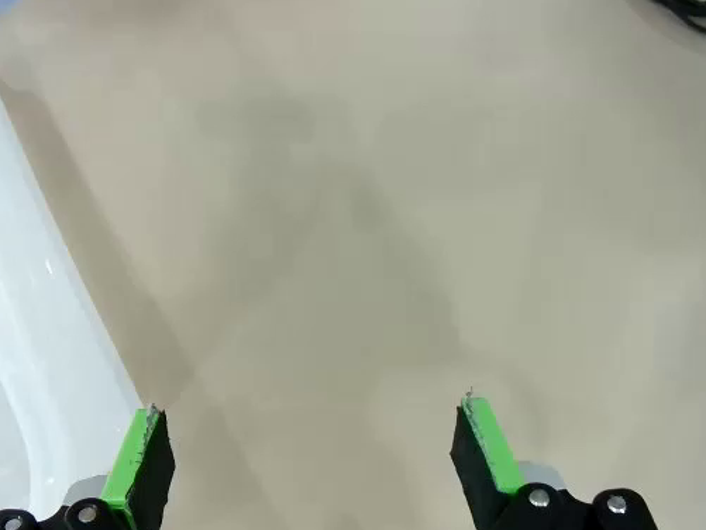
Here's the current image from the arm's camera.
(1) Can you tell how far the point at (x=409, y=145) is from the camera?
Solution: 25.4cm
(2) Any idea how far the point at (x=612, y=368) is from the point at (x=282, y=274)?
Solution: 17.4cm
(3) Quick check: how far is the point at (x=90, y=82) from the point at (x=515, y=401)?
Solution: 29.8cm
(4) Depth reading at the point at (x=90, y=82)?
Solution: 26.8cm
(5) Where along the depth axis is the point at (x=612, y=368), counting from the camera?
Solution: 23.5cm
(6) What is the direct line distance between the point at (x=409, y=145) and the point at (x=630, y=2)?
Solution: 18.6cm
(7) Depth reading at the point at (x=630, y=2)?
Solution: 26.3cm
